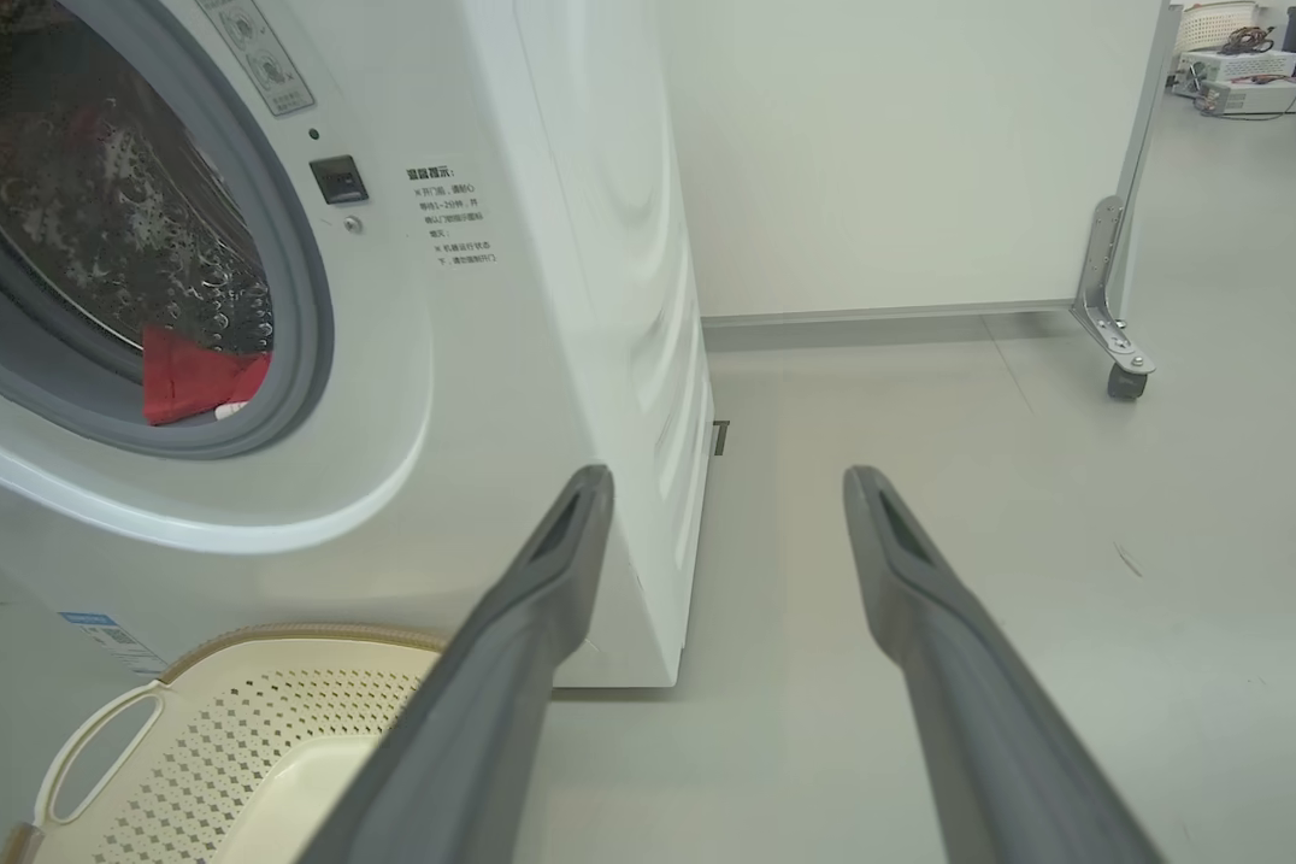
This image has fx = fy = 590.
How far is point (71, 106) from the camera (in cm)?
46.7
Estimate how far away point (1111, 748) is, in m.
0.454
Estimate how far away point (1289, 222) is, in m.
1.171
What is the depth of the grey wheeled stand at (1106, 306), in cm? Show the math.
Physical size ≈ 24.8 cm
Endpoints: (1092, 223), (1122, 398)
Apparent size = √((1122 - 1092)² + (398 - 223)²) = 178 px
Depth = focal length · physical size / apparent size = 590 · 24.8 / 178 = 82.2 cm
